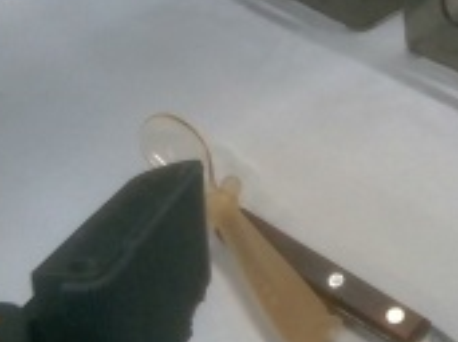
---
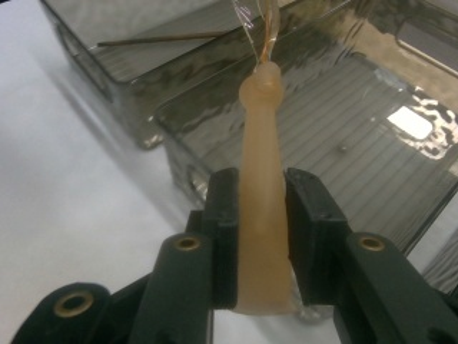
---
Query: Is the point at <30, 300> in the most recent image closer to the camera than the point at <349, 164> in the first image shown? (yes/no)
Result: Yes
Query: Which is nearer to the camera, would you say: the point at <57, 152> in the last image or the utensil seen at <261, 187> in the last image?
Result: The utensil seen at <261, 187> in the last image
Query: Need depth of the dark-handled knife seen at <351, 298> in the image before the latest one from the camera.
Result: 207mm
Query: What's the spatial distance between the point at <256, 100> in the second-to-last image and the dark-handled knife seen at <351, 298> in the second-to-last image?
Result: 150mm
